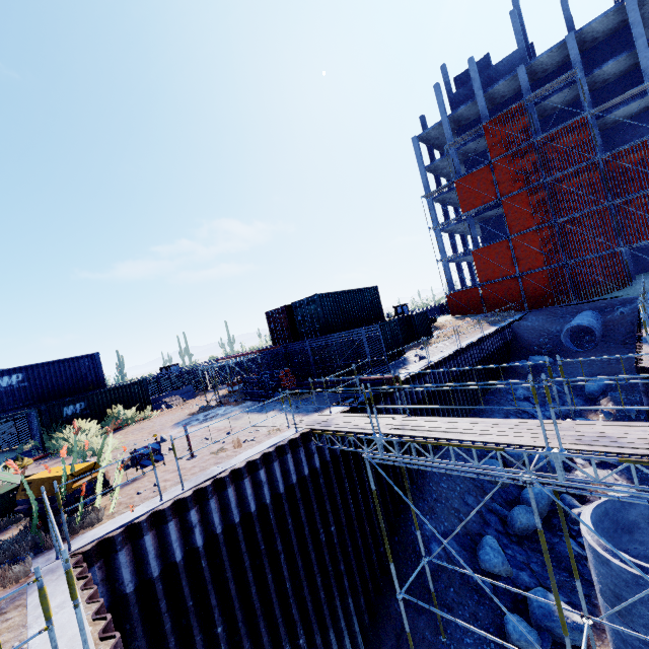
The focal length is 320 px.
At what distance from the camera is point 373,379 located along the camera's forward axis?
1443cm

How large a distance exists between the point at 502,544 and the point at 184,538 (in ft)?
38.4

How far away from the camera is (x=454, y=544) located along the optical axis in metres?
12.3

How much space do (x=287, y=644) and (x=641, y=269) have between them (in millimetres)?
41403

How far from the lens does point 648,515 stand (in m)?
9.08

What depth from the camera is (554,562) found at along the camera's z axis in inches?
464

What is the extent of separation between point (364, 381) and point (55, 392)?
64.5 ft

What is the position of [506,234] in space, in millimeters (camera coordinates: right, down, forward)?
(21806, -10751, 38875)

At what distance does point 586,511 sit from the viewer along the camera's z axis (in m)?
9.17

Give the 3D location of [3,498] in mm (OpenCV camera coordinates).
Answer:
(-8623, 4673, 8719)

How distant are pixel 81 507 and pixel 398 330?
18.2 meters

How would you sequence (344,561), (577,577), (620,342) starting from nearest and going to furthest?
(577,577) < (344,561) < (620,342)

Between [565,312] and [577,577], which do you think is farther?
[565,312]

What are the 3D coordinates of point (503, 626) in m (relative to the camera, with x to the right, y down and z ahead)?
(5.59, 9.43, 10.14)

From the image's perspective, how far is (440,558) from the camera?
1191cm

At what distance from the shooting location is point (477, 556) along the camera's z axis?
39.4ft

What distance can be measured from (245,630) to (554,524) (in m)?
12.2

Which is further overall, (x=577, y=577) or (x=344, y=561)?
(x=344, y=561)

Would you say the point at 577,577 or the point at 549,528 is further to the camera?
the point at 549,528

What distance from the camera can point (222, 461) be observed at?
9547 mm

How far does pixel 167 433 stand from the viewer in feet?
50.8

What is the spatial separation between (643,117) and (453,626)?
42790 mm

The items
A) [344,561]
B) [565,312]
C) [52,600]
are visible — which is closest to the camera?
[52,600]
